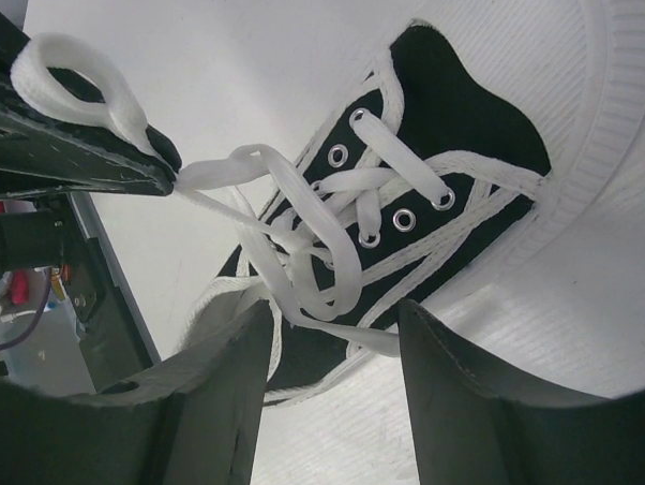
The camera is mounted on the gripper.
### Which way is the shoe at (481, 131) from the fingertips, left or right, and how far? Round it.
5 cm right.

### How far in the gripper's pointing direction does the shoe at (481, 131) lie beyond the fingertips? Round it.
4 cm.

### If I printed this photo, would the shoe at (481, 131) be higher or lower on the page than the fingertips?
Higher.

